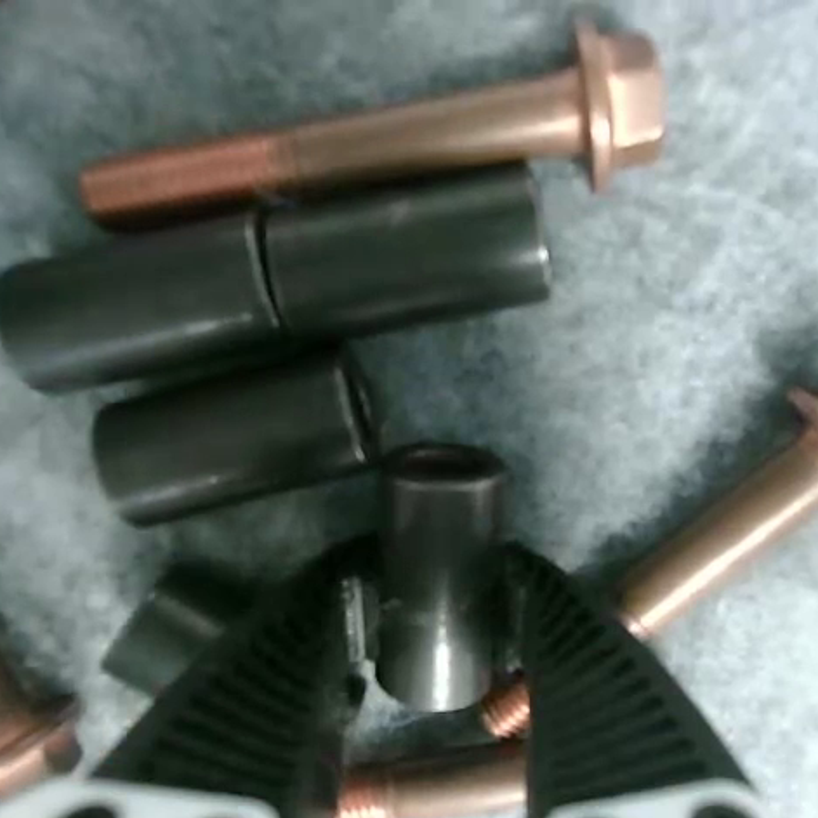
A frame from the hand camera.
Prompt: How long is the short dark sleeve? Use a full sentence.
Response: Measured end to end, the short dark sleeve is approximately 0.036 meters.

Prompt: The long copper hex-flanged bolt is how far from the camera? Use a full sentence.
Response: The long copper hex-flanged bolt lies at roughly 0.094 meters from the camera.

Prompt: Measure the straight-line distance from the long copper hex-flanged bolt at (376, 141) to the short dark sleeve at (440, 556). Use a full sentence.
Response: The long copper hex-flanged bolt and the short dark sleeve are 0.051 meters apart.

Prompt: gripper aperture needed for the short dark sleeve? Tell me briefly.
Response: The width of the short dark sleeve is 0.016 meters.

